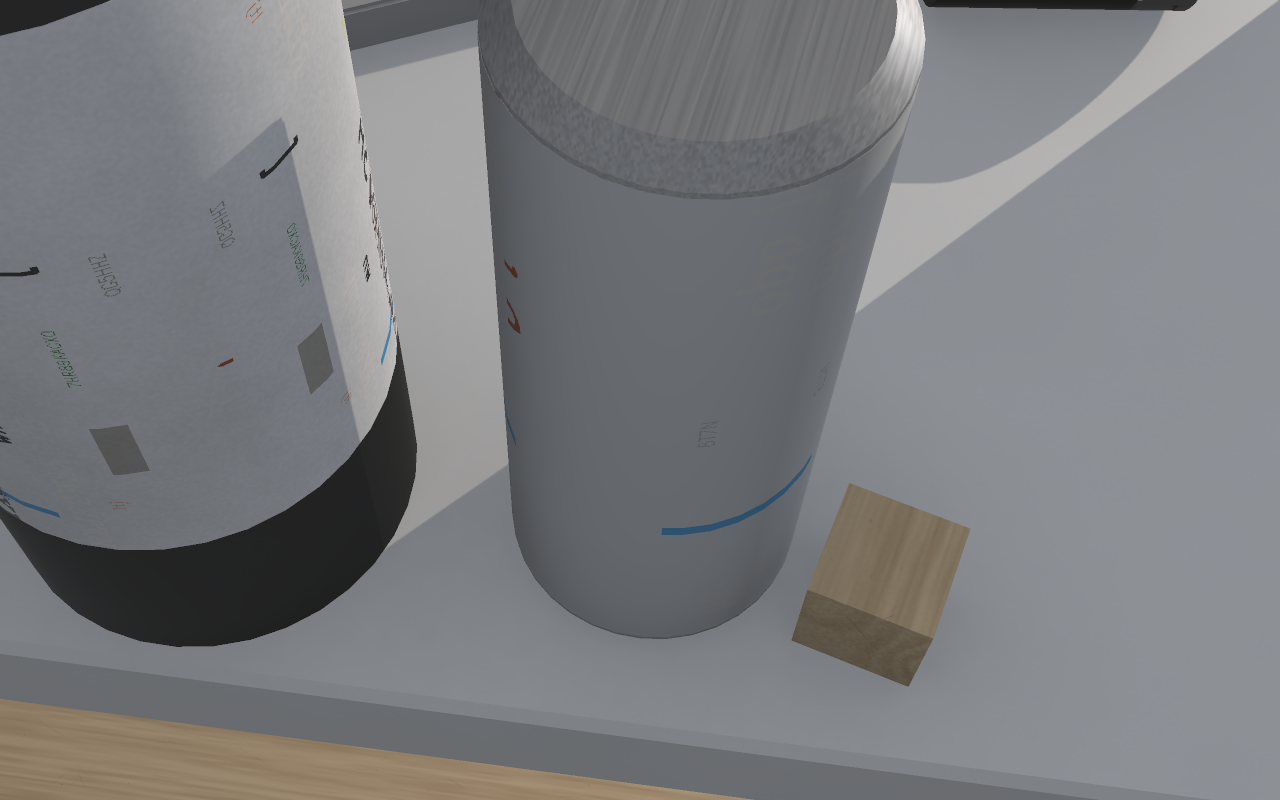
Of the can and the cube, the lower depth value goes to the can.
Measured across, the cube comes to 0.9 inches.
